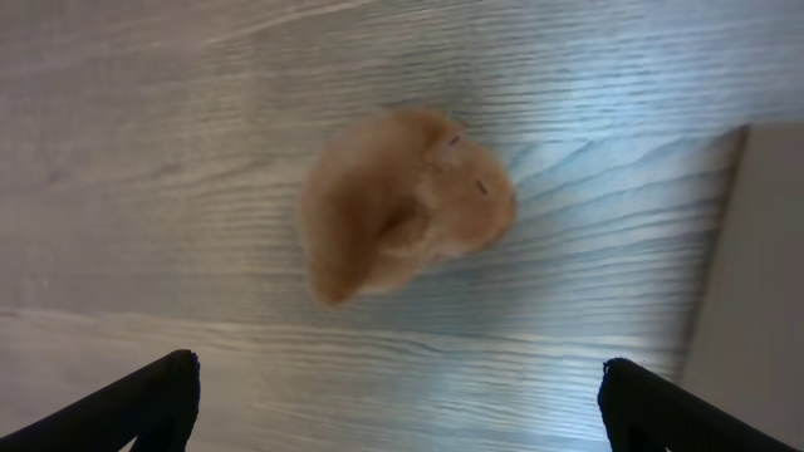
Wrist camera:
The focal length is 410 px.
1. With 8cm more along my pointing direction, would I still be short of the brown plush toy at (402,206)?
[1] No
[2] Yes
2
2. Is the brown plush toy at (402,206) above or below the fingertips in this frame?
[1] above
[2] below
1
